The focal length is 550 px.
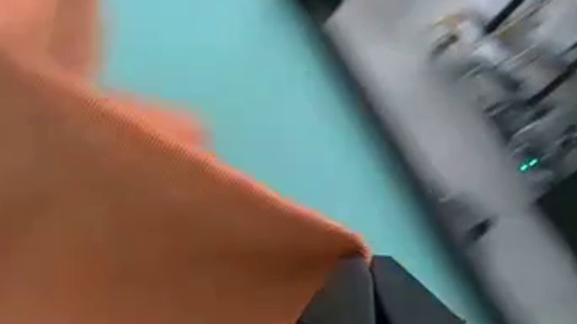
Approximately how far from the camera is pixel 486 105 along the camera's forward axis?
2.905 m

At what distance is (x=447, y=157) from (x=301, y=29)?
6.545 feet

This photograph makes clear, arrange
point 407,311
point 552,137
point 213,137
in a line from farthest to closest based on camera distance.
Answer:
point 552,137 → point 213,137 → point 407,311

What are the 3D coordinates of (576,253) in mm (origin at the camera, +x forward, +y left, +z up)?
(2336, -1263, -403)

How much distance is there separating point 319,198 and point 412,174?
9.4 cm

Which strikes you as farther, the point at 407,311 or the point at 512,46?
the point at 512,46

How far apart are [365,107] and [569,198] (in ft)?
7.491

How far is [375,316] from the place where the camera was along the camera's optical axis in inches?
3.19

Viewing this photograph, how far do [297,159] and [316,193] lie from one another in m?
0.029

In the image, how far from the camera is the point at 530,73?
117.76 inches

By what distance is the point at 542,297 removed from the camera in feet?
6.715

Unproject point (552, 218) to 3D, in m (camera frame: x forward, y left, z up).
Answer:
(2.419, -1.194, -0.255)

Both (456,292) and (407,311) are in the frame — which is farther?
(456,292)

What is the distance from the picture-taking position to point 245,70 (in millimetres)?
414

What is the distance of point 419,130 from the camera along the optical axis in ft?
7.818

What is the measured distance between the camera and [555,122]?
8.830 feet

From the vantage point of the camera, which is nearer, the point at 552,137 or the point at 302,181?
the point at 302,181

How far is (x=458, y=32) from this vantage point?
10.318 ft

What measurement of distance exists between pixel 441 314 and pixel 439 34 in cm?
329.5

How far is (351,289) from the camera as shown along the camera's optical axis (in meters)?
0.086

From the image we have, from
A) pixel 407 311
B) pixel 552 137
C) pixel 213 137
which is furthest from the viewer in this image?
pixel 552 137

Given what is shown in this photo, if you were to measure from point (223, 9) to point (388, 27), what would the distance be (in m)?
2.601

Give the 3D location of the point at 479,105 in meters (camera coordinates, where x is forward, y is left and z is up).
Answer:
(2.873, -1.013, 0.297)
